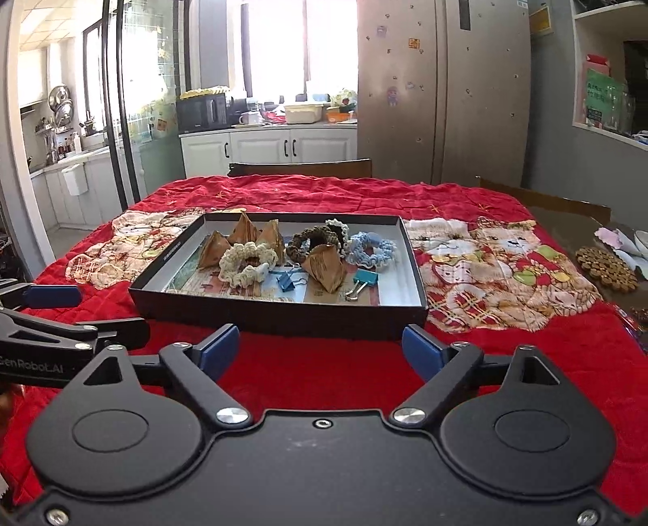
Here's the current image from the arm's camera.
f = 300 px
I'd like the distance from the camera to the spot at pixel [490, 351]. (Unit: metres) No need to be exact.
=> 0.25 m
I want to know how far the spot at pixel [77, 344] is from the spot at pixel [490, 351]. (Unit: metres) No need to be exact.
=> 0.32 m
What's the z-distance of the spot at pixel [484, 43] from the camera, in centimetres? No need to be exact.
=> 104 cm
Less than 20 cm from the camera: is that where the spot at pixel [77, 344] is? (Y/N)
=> Y
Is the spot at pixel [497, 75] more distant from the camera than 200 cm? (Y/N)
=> N
